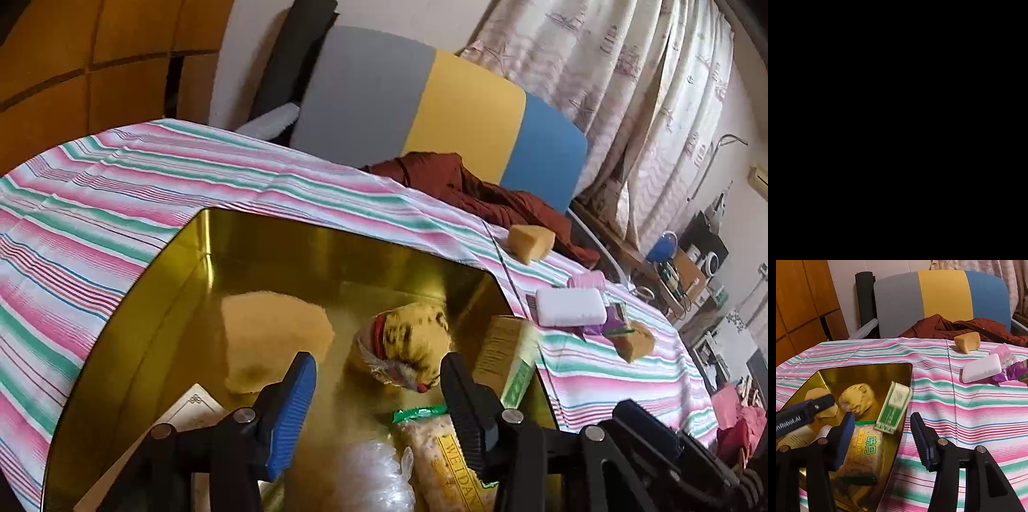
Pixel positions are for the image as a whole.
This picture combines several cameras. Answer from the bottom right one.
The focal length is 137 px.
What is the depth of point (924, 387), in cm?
28.1
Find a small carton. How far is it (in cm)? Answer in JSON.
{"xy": [894, 410], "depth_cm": 19.5}
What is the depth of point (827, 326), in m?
1.124
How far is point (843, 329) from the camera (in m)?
1.420
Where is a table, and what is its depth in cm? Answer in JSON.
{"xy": [982, 412], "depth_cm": 19.4}
